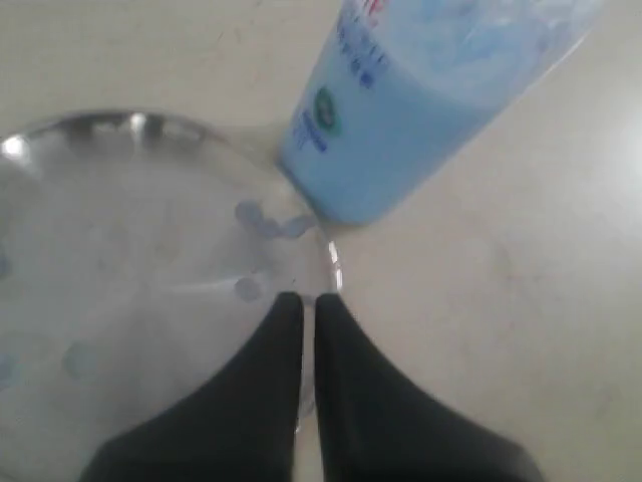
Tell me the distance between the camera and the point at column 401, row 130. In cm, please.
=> Estimated at 22 cm.
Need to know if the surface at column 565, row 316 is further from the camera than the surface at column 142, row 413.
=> yes
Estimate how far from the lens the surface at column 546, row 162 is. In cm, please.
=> Around 40 cm.
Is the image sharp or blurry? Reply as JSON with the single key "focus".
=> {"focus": "blurry"}
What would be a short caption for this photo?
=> Gripper above a plate and cup
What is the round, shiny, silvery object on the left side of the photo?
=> A metal plate
